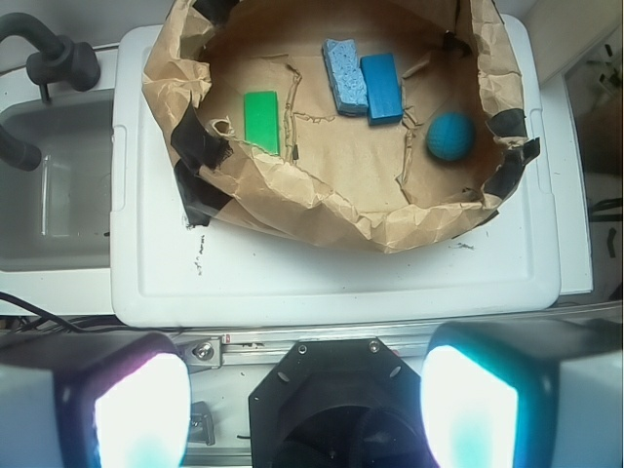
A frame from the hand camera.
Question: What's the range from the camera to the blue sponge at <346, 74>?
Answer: roughly 28.5 centimetres

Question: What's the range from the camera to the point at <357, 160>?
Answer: roughly 28.8 centimetres

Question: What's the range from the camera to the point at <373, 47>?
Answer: roughly 29.5 centimetres

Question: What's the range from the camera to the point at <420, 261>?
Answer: roughly 29.5 centimetres

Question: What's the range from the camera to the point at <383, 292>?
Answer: roughly 29.3 centimetres

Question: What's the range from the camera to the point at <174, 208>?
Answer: roughly 30.2 centimetres

